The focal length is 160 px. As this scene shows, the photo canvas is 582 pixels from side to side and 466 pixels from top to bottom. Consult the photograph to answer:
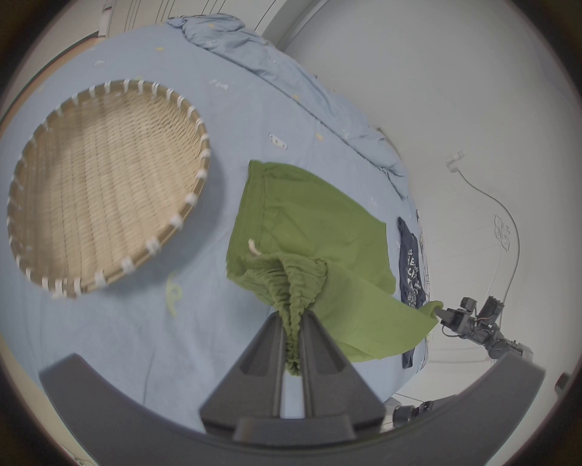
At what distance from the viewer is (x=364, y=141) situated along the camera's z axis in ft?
1.939

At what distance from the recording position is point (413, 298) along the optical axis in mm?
569

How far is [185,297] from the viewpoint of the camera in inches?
6.32

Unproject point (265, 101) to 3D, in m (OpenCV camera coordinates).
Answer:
(-0.070, -0.369, 0.356)

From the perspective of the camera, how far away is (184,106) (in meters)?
0.148

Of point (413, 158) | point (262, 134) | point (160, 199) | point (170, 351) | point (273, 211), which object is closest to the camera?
point (170, 351)

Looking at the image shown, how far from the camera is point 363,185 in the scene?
530mm

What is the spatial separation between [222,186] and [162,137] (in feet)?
0.403

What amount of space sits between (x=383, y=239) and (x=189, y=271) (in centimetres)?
54.2

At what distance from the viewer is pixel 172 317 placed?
144 mm

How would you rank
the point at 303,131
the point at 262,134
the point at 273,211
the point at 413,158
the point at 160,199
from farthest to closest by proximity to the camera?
the point at 413,158 > the point at 303,131 > the point at 262,134 > the point at 273,211 > the point at 160,199

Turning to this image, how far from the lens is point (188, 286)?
167mm

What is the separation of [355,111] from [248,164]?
744mm

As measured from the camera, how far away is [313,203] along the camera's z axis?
316 millimetres

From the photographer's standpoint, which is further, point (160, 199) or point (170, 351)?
point (160, 199)

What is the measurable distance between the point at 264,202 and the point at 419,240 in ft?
3.619

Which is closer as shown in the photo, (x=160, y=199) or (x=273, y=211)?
(x=160, y=199)

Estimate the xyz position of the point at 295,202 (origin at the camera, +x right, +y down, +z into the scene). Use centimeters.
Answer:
(0.8, -5.4, 27.8)

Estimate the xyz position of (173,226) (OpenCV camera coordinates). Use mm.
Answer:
(-102, -6, 117)

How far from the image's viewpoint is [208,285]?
0.182 m

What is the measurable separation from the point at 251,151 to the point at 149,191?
0.194 m

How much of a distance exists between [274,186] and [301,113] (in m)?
0.353
